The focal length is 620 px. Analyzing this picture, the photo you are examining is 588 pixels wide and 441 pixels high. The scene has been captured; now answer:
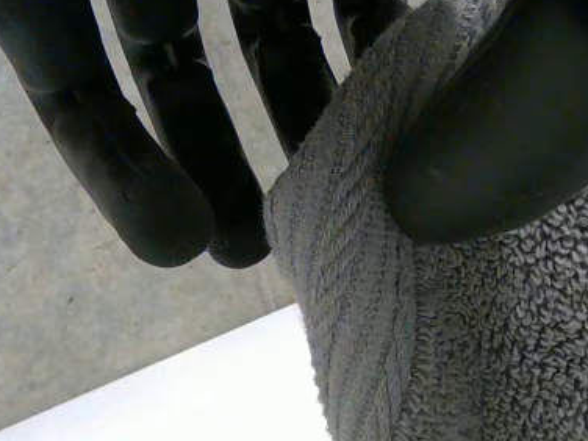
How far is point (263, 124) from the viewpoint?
29.60 inches

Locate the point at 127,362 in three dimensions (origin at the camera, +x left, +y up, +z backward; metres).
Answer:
(0.183, -0.157, -0.685)

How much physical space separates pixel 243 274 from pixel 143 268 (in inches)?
4.58

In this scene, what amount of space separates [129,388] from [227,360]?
0.351 feet

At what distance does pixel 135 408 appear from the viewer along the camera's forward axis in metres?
0.562

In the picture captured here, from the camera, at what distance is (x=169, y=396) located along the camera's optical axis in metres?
0.564

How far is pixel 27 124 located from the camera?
25.70 inches

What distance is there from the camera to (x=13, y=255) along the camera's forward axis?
25.38 inches

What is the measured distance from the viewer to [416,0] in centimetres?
84.0

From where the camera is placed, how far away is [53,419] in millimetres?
612

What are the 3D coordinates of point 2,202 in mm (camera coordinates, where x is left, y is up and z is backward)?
(291, 17, -642)

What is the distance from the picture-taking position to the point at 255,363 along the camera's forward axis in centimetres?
57.5

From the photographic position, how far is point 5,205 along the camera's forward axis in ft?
2.111

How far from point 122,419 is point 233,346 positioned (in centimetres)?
14.9

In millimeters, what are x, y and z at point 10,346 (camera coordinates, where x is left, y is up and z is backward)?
(289, -130, -641)
